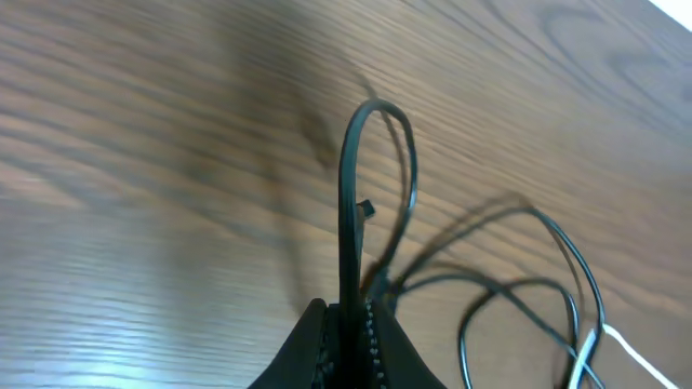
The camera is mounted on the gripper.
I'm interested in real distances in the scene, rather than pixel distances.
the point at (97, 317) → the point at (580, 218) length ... 36.0 cm.
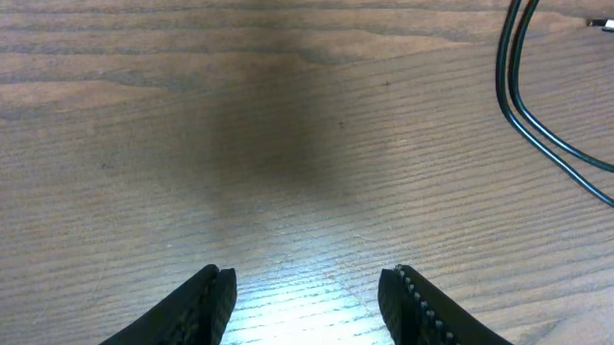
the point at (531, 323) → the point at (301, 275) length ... 14.5 cm.
